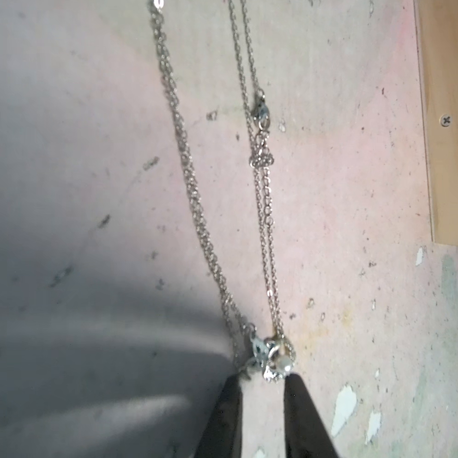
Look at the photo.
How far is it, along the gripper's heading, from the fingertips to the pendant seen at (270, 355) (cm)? 1.2
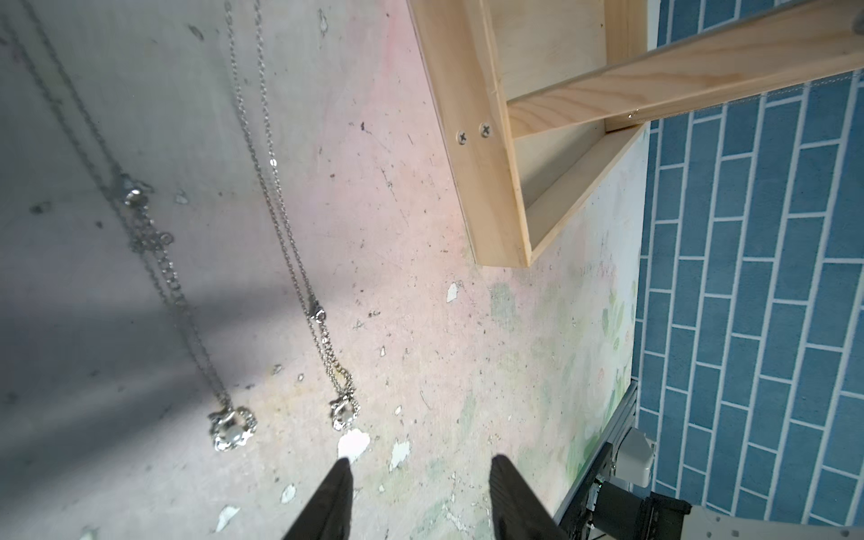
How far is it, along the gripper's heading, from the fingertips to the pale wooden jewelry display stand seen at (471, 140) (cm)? 11.8
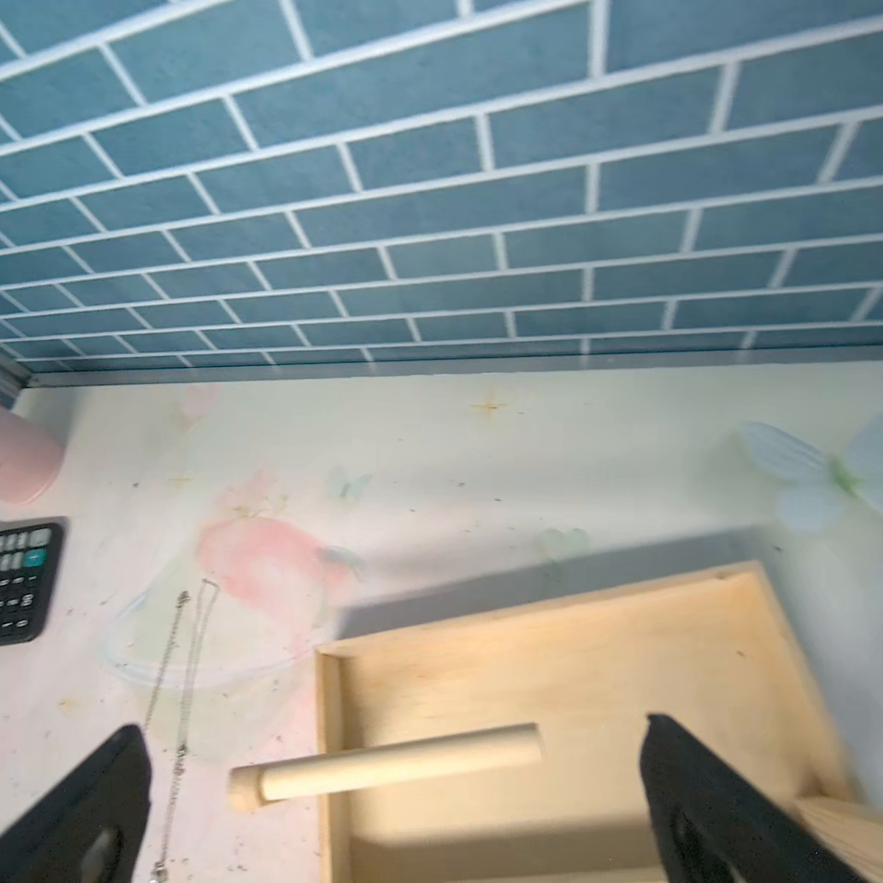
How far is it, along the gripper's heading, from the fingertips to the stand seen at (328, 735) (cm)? 17.6
